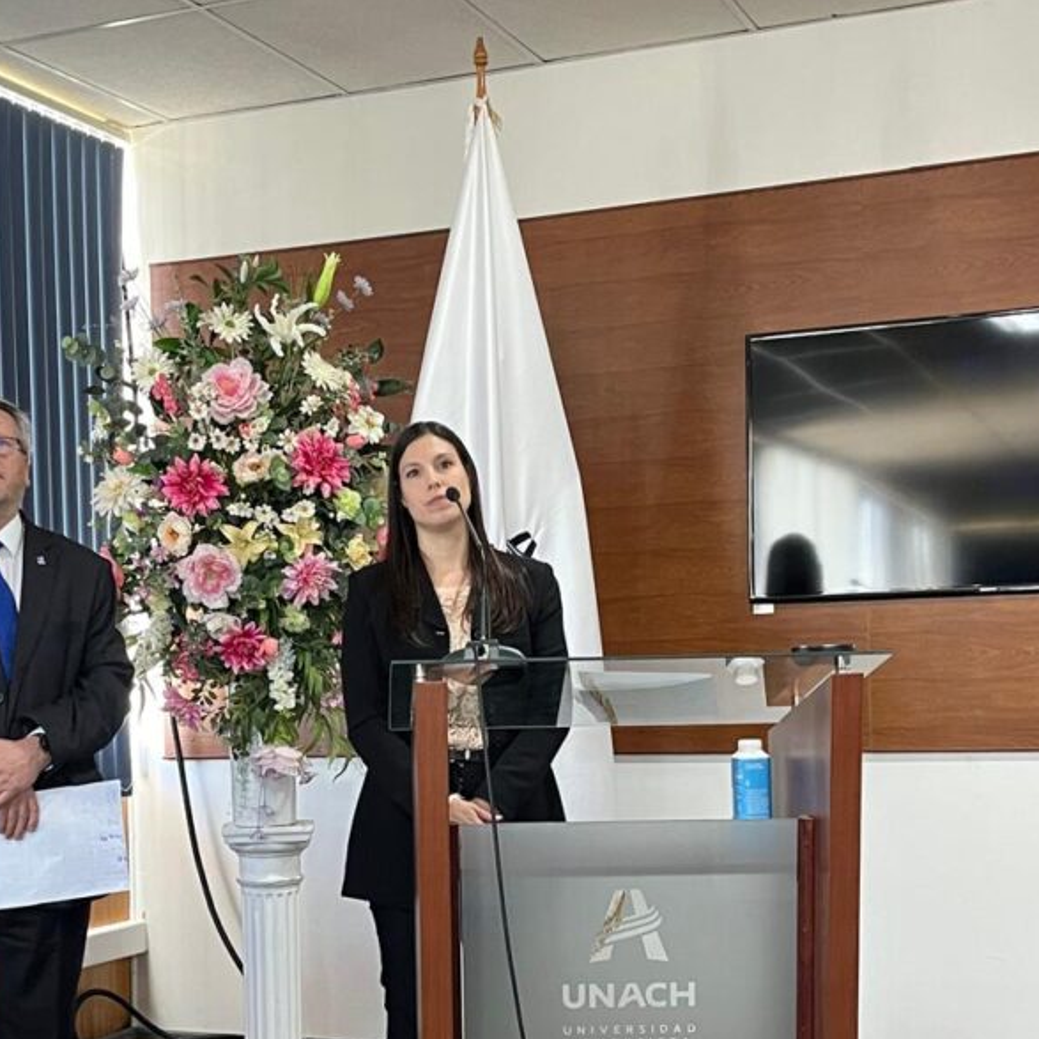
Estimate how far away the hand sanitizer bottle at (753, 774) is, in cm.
264.3
